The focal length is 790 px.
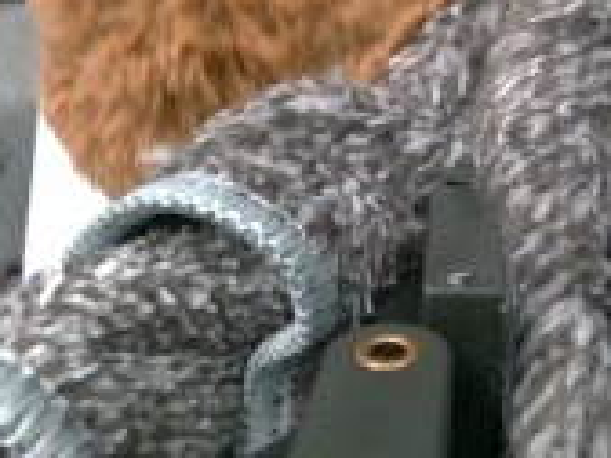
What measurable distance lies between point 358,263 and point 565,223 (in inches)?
0.96

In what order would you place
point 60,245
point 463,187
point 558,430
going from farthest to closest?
point 60,245 → point 463,187 → point 558,430

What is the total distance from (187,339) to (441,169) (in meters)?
0.04

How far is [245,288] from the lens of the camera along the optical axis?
0.303ft

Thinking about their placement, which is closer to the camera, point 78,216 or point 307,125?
point 307,125

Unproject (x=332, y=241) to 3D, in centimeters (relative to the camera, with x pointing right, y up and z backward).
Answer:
(0.3, -0.1, -9.2)

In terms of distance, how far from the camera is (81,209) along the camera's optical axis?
0.31 metres

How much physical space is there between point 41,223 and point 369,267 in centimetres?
24.3

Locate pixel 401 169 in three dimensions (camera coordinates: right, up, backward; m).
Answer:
(0.012, 0.008, -0.100)

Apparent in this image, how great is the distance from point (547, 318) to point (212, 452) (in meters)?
0.04

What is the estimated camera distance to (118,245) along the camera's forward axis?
9.7cm

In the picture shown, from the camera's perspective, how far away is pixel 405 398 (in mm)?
67

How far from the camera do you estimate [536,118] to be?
0.09 meters

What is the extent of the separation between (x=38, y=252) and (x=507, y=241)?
246 millimetres

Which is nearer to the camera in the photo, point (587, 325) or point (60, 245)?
point (587, 325)

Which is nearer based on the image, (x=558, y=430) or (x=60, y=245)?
(x=558, y=430)

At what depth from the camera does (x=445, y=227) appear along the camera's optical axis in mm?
87

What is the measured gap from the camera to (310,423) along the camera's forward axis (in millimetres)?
66

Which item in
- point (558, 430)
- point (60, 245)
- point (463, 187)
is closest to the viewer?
point (558, 430)

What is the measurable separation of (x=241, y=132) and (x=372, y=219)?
2.0 cm

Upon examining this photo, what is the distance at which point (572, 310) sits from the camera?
0.08 metres

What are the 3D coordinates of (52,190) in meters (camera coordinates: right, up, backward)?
(-0.093, 0.015, -0.324)

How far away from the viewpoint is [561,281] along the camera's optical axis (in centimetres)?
8.1
